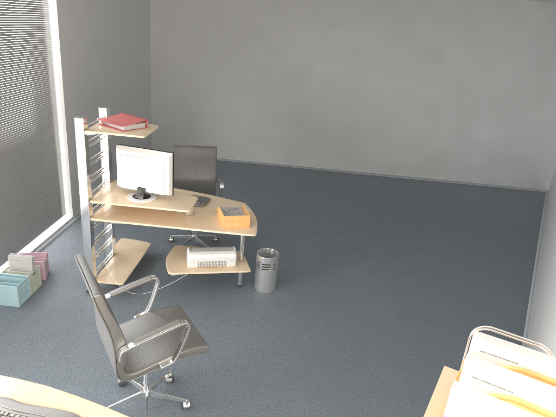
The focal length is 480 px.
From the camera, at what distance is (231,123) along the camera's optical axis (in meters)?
8.28

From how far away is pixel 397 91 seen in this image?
7.94m

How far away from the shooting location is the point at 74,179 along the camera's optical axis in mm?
5578

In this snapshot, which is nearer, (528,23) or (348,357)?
(348,357)

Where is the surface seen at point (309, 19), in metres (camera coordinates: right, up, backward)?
(0.50, 2.99, -7.61)

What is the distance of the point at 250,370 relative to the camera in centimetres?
353

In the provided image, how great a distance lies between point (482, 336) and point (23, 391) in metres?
2.00

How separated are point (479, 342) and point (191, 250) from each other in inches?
130

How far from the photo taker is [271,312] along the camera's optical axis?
13.9ft

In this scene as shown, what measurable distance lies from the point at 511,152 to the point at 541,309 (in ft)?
17.1

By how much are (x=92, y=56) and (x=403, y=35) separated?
4.70 metres

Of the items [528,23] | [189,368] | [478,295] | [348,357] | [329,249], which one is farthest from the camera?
[528,23]

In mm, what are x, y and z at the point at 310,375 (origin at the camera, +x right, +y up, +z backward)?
(241, -1224, -3530)

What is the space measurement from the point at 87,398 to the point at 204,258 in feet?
4.89

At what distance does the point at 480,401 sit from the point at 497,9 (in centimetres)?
784

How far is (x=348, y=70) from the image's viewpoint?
25.8ft

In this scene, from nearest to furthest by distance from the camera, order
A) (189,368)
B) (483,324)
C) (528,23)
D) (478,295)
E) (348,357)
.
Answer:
(189,368), (348,357), (483,324), (478,295), (528,23)

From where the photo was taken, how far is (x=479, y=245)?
599cm

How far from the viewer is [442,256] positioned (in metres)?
5.62

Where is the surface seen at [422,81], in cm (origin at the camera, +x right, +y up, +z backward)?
(236, 207, -786)

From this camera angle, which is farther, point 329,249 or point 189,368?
point 329,249

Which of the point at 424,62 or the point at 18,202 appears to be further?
the point at 424,62

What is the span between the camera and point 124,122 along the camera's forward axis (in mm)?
3895
